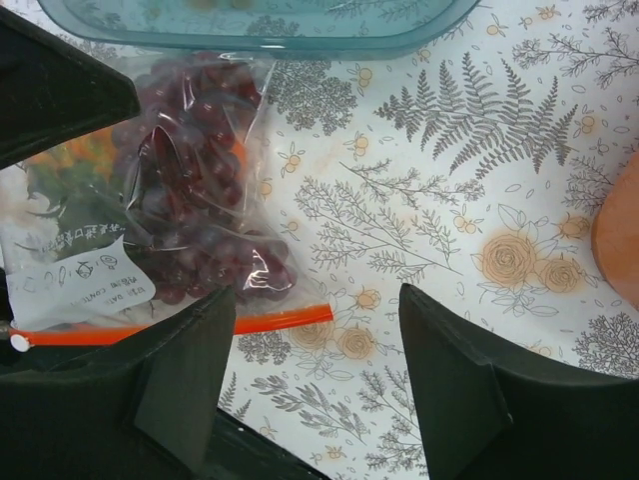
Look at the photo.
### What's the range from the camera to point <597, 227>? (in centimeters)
Roughly 28.8 cm.

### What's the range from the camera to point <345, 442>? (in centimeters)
Roughly 33.5 cm.

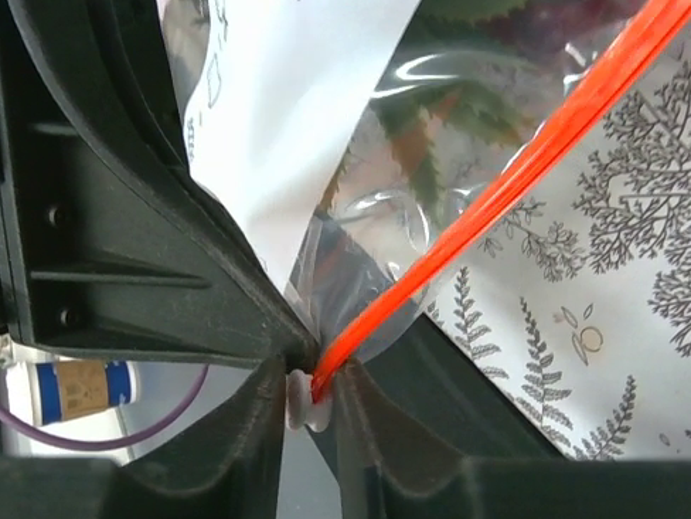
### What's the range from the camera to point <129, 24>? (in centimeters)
Roughly 15.4 cm.

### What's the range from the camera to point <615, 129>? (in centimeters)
Roughly 16.4 cm.

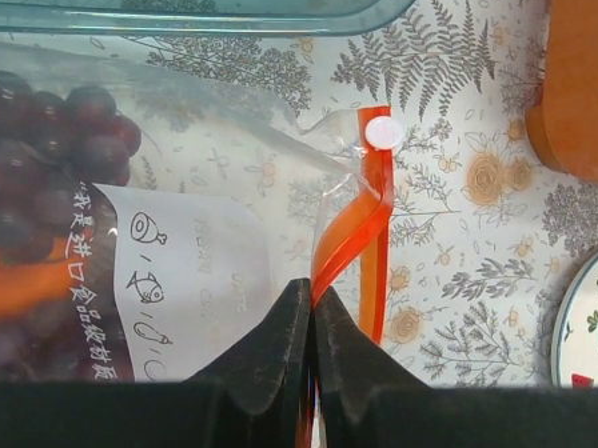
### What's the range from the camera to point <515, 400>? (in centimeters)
Roughly 3.2 cm.

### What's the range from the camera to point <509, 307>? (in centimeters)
Roughly 46.1 cm.

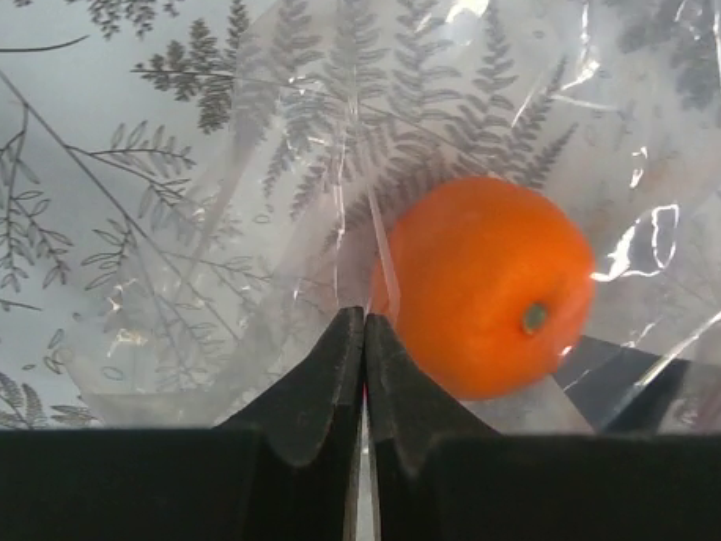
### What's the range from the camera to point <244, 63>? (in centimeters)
Roughly 17.2 cm.

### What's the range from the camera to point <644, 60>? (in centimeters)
Roughly 23.5 cm.

